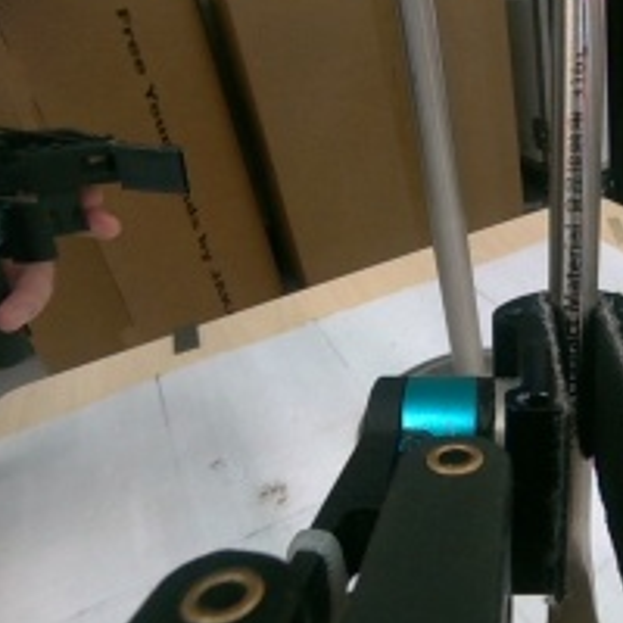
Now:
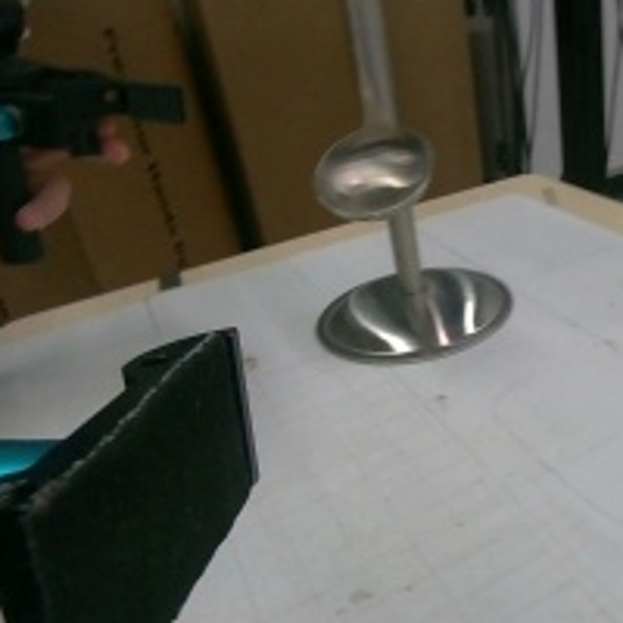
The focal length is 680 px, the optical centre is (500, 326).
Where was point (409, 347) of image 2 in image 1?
hidden
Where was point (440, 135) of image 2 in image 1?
[476, 113]
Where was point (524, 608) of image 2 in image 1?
out of view
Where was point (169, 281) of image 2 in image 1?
[185, 341]
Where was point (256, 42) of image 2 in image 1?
[281, 16]
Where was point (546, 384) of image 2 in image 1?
out of view
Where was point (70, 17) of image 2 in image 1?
out of view
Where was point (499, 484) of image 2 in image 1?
out of view
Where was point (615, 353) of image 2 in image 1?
out of view
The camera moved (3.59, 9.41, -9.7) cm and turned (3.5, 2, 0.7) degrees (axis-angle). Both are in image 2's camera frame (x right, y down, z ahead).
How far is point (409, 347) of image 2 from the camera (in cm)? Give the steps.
Match in image 1: hidden, so can't triangulate
Depth ~ 46.5 cm
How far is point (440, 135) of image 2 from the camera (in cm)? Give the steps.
Match in image 1: (476, 113)
Lens distortion: small
Without the rotation = (476, 113) rotated by (-3.5, -2, -0.7) degrees = (450, 158)
Parallax in y = 158 - 135 = 23 px
Pixels from centre = 158 - 326 = -168 px
Depth = (focal length * move down - pixels from centre * move ahead) / parallax = (680 * 9.41 - (-168) * (-9.7)) / 23 = (6398.8 - 1629.6) / 23 = 4769.2 / 23 = 207.4 cm
